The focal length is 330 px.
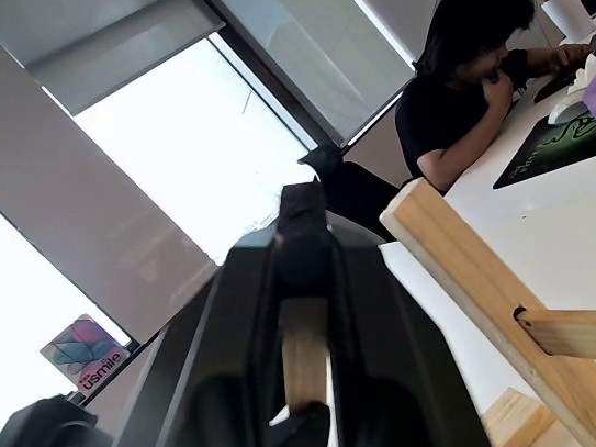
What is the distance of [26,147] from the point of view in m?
1.325

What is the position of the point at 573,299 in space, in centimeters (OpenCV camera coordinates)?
(28.3, 7.8, 34.5)

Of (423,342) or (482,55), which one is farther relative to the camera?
(482,55)

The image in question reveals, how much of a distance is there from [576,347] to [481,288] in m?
0.050

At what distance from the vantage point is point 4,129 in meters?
1.305

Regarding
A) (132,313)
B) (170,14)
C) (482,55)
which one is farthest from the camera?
(170,14)

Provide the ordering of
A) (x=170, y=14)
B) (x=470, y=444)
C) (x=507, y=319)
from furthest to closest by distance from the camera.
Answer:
(x=170, y=14)
(x=507, y=319)
(x=470, y=444)

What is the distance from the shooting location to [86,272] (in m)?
1.356

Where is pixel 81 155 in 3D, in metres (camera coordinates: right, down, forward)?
(-0.913, -0.287, 1.399)

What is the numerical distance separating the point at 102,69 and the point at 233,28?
77.4 cm

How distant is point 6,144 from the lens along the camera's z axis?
1300 millimetres

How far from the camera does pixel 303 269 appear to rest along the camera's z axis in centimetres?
8.2

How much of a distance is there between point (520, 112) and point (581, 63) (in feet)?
0.563

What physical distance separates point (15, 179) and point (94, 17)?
0.913 m

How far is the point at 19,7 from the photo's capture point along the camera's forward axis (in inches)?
58.87

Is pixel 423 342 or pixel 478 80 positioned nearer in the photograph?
pixel 423 342

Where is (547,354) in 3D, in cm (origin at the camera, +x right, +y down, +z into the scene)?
(13.4, 7.0, 18.1)

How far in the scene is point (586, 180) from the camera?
1.591 feet

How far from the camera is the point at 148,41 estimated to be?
1.727 meters

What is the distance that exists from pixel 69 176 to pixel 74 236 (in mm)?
251

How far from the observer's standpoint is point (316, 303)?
8.4cm

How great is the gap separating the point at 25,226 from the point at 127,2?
1.237m

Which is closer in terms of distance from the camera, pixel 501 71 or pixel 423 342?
pixel 423 342
